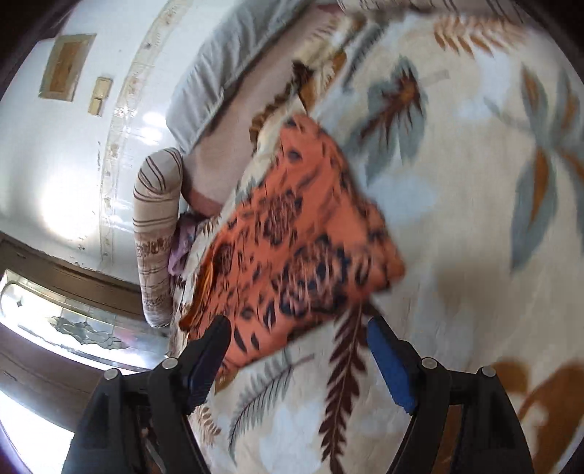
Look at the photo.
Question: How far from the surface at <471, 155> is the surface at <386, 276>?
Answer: They're about 10.9 centimeters apart.

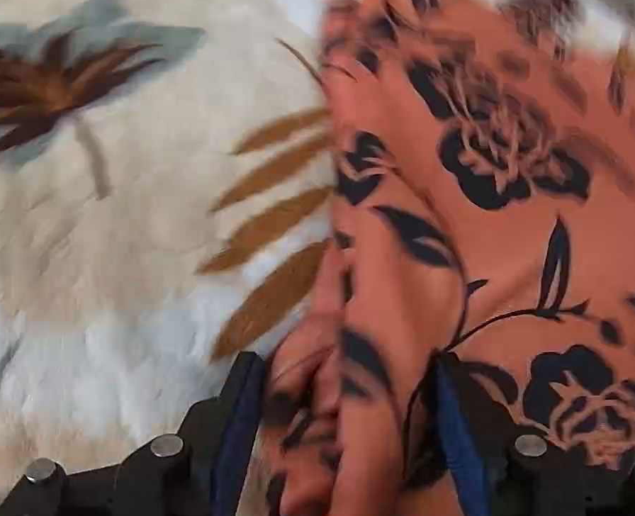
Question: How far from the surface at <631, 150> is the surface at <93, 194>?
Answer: They're about 24.4 centimeters apart.

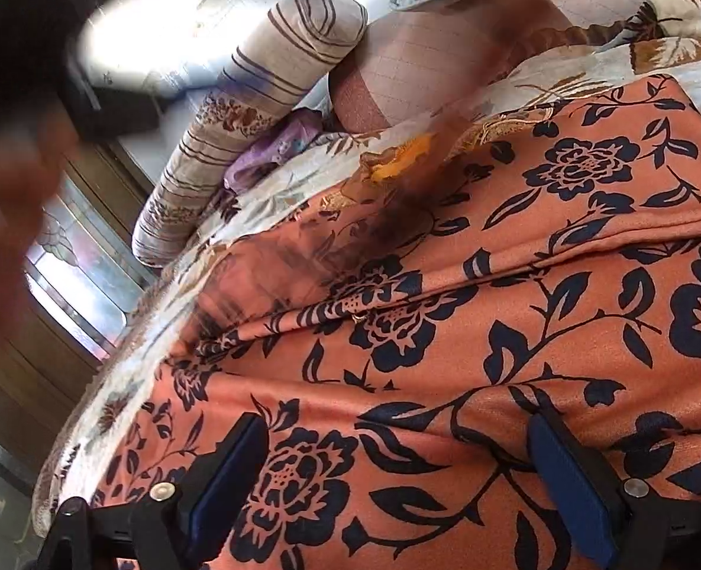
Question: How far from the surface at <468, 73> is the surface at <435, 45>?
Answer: They're about 7.1 centimeters apart.

